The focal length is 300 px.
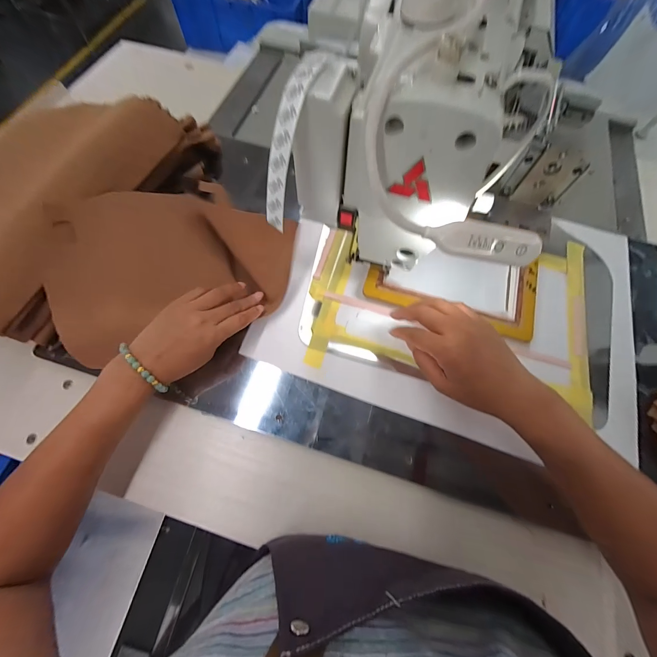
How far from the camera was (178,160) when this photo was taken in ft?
1.497

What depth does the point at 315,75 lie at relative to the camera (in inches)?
8.19

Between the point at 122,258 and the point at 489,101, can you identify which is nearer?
the point at 489,101

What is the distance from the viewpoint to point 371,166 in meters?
0.234

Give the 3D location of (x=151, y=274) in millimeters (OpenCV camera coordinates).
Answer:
(-231, -71, 388)

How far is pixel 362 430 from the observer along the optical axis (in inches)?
14.12

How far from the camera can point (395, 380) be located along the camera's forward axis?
1.243 ft

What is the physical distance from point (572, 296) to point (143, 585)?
834mm

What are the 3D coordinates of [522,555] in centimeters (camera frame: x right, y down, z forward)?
(21.1, 24.7, 32.6)

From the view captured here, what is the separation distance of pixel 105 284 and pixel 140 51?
0.645m

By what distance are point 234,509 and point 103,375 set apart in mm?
202

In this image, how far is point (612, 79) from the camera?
790mm

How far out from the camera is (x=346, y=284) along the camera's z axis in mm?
432

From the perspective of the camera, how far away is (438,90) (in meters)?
0.194

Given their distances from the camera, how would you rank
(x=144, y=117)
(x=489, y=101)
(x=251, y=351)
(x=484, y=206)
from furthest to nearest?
(x=144, y=117) > (x=251, y=351) > (x=484, y=206) > (x=489, y=101)

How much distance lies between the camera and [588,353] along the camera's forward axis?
0.400m

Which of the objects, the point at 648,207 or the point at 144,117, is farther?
the point at 648,207

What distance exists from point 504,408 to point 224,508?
0.313 meters

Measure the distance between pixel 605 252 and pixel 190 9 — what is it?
1550mm

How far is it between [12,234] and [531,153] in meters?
0.657

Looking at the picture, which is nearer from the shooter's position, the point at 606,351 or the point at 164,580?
the point at 606,351

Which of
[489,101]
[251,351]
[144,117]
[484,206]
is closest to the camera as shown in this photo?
[489,101]

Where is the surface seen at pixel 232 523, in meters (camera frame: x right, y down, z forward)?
(-0.106, 0.214, 0.329)
